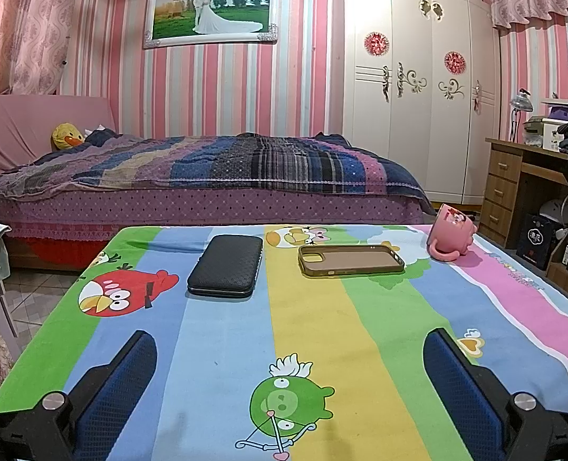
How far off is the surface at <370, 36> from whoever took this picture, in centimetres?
about 228.0 cm
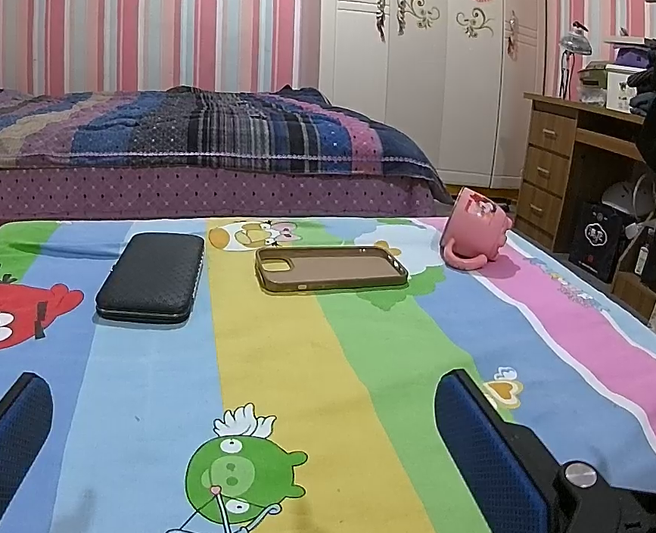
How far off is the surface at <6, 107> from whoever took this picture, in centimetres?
about 189.9 cm
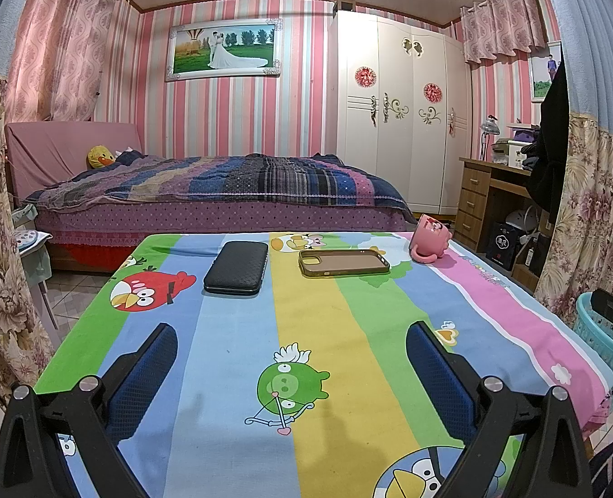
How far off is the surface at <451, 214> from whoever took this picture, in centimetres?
about 284.5 cm
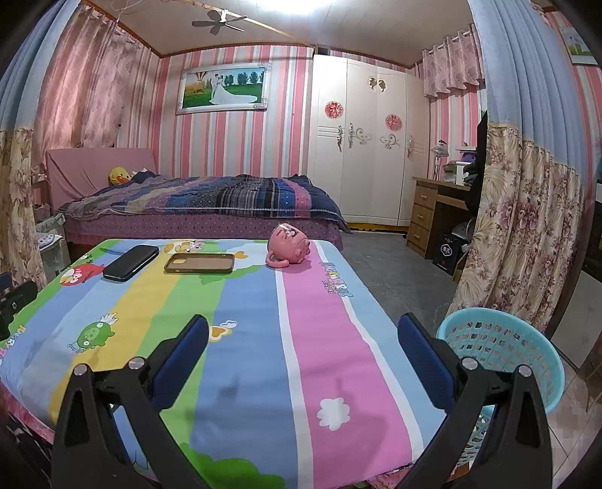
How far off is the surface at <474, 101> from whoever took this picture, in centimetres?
about 157.1 cm
